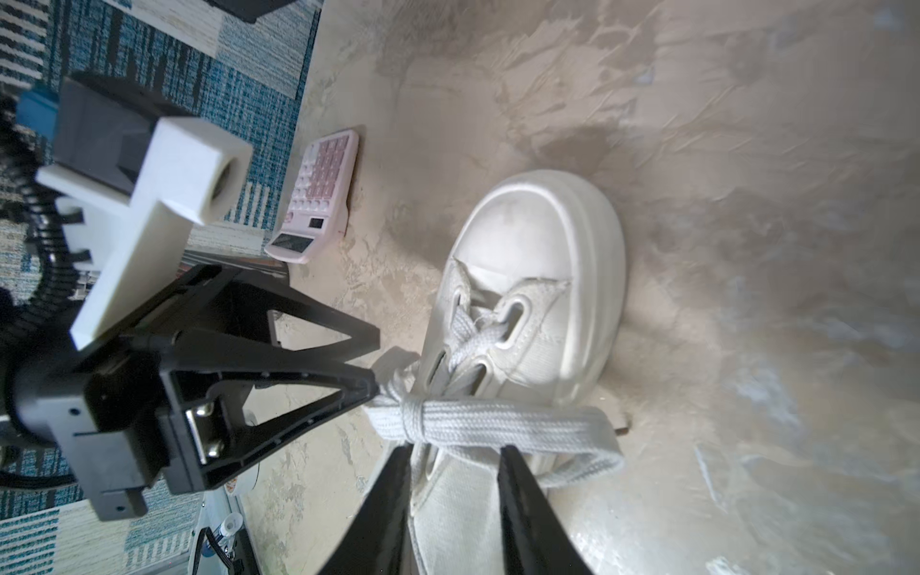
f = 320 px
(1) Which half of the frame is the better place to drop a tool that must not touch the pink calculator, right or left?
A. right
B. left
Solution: A.
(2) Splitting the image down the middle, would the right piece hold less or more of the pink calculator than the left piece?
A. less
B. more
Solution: A.
